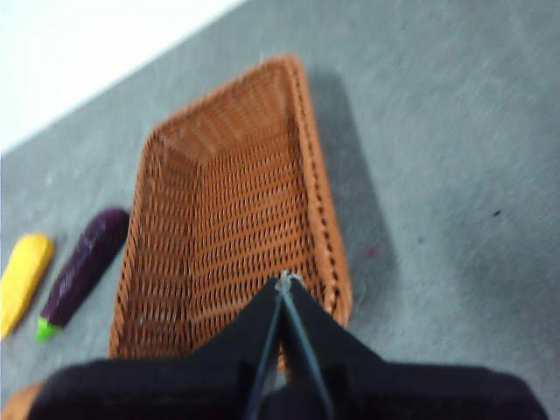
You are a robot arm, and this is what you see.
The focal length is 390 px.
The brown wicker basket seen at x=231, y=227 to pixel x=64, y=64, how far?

51.0 cm

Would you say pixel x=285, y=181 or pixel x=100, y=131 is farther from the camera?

Pixel x=100, y=131

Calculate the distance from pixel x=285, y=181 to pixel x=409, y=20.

21.9 cm

